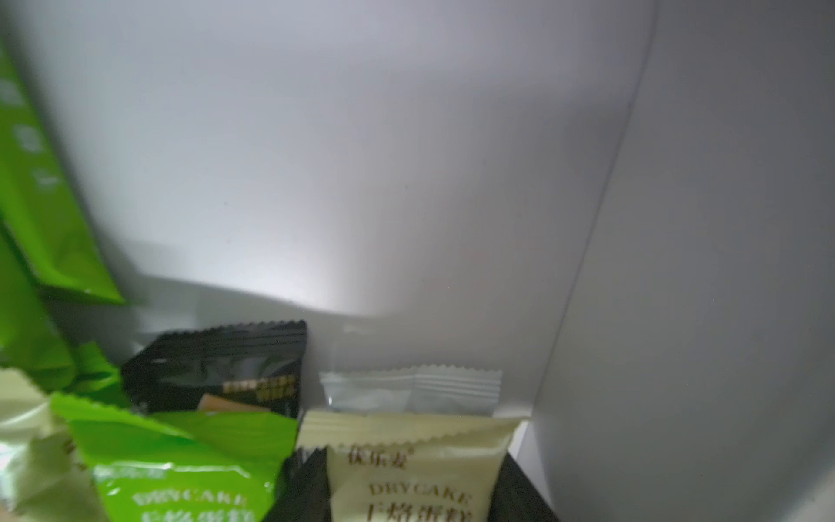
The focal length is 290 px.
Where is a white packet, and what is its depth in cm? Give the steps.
Pixel: (450, 390)
Opposite edges: (322, 386), (499, 391)
Size in pixels = √((499 − 322)² + (391 − 386)²) = 177 px
Physical size ≈ 5.8 cm
Depth = focal length × physical size ÷ size in pixels = 290 × 5.8 ÷ 177 = 9.5 cm
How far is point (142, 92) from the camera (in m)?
0.063
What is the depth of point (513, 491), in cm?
6.8
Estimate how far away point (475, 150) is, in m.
0.069
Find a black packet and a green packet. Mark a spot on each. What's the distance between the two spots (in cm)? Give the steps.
Black packet: pixel (239, 363), depth ≈ 8.4 cm
Green packet: pixel (181, 466), depth ≈ 6.9 cm
Gap in the image plane ≈ 1.9 cm
Depth gap = 8.4 − 6.9 = 1.5 cm
Straight-line distance = √(gap in the image plane² + depth gap²) = √(1.9² + 1.5²) = 2.4 cm
